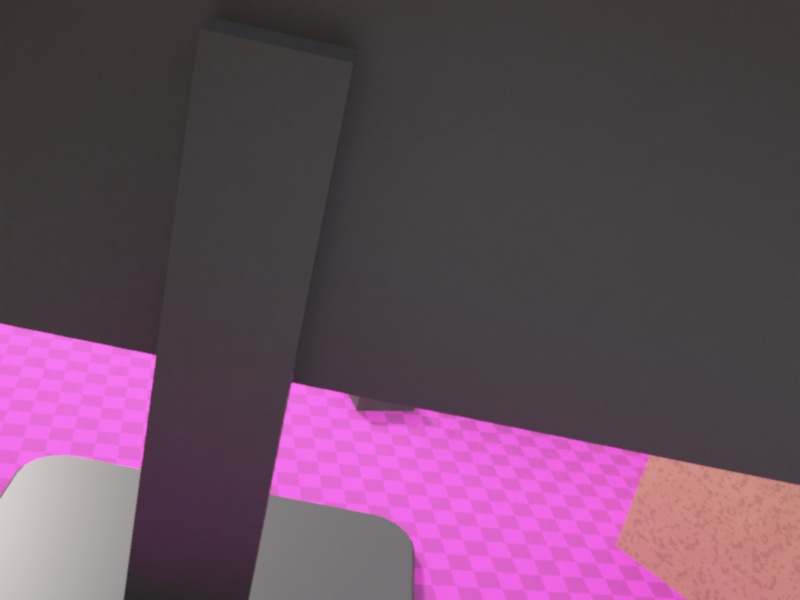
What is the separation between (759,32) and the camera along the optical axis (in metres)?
0.37

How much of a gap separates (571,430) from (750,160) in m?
0.14

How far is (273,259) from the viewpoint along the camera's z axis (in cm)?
38.6

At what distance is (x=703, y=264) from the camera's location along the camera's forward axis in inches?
16.17

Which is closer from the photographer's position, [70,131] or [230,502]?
[70,131]

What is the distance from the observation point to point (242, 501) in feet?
1.42

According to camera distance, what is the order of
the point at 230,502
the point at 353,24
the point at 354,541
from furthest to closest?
the point at 354,541 → the point at 230,502 → the point at 353,24

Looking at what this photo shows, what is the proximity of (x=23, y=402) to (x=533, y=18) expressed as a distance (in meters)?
0.40

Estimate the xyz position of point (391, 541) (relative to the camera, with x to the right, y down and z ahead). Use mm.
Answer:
(-5, 133, 552)

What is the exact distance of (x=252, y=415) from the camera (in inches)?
16.31

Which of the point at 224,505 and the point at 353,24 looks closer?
the point at 353,24

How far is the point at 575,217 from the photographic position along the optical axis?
0.40 m

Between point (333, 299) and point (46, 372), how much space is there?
306 millimetres

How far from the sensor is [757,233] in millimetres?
405

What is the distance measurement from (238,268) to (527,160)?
120 mm

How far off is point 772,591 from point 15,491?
0.40m

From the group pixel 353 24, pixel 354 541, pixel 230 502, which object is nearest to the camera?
pixel 353 24

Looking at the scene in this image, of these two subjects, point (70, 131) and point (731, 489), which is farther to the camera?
point (731, 489)

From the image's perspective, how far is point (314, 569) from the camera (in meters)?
0.52

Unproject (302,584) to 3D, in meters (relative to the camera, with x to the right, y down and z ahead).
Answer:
(-0.049, 0.143, 0.506)

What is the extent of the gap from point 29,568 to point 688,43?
37.4 cm

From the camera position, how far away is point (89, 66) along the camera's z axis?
383mm

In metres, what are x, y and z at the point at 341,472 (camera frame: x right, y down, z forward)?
(-0.036, 0.106, 0.618)
